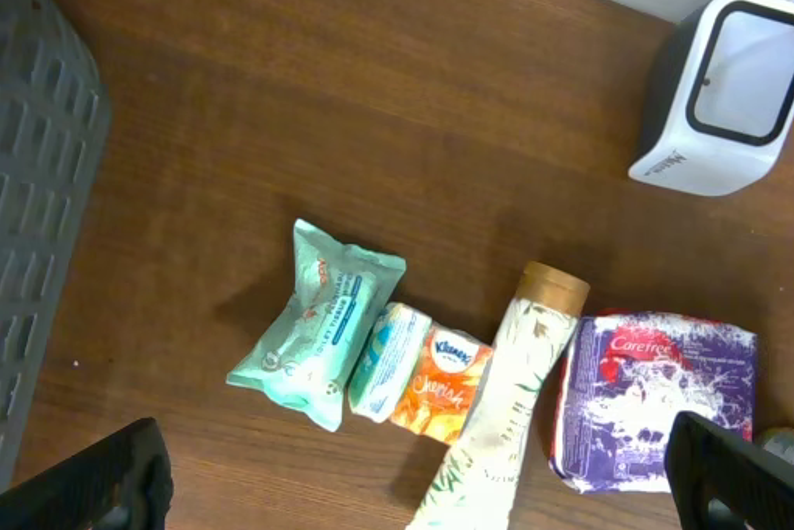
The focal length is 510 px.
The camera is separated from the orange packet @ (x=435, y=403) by 0.347 m.
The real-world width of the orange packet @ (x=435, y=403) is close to 0.046 m.
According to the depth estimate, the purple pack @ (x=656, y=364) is 0.335 m from the camera.
